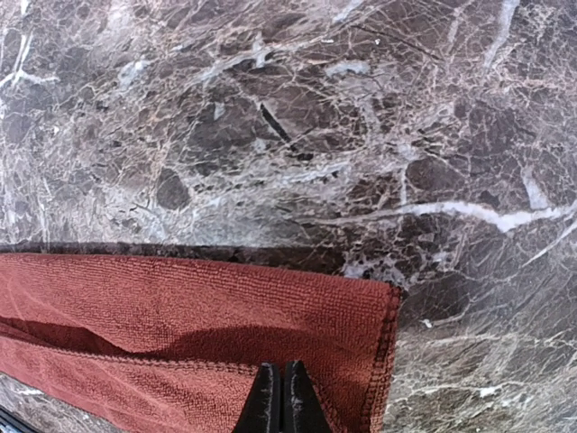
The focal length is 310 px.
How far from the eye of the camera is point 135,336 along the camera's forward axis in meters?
0.125

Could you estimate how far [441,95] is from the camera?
90 mm

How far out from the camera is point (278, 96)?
0.102m

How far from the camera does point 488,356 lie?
106mm

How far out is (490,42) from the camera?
0.266 feet

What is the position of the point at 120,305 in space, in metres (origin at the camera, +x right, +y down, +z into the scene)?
(-0.073, 0.040, 0.125)

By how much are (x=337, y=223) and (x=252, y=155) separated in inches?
1.51

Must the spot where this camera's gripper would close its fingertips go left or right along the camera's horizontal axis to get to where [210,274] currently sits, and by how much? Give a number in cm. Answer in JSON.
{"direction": "left", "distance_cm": 2.6}

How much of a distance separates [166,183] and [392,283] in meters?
0.096

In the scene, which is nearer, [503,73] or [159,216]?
[503,73]

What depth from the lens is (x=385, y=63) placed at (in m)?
0.092

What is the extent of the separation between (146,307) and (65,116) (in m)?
0.102

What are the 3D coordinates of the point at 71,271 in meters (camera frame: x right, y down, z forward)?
(-0.103, 0.027, 0.127)

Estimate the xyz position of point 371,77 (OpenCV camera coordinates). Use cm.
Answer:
(3.1, -4.7, 9.4)

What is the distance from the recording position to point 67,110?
12.2cm

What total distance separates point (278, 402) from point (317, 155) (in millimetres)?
78

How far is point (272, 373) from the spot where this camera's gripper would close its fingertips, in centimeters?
1.3

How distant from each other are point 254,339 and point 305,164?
6.8 cm

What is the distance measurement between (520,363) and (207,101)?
0.178m

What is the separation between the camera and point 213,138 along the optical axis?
110 mm

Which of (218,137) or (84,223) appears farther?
(84,223)

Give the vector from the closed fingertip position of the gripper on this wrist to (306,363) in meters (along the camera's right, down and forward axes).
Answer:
(0.010, 0.004, 0.015)

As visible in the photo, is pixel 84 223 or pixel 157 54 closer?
pixel 157 54

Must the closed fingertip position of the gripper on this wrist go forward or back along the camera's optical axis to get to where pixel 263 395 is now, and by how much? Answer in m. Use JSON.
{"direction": "back", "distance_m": 0.022}

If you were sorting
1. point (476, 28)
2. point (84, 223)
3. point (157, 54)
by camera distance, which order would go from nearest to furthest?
point (476, 28) → point (157, 54) → point (84, 223)

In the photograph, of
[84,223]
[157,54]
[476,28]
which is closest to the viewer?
[476,28]

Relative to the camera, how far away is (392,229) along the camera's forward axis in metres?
0.104
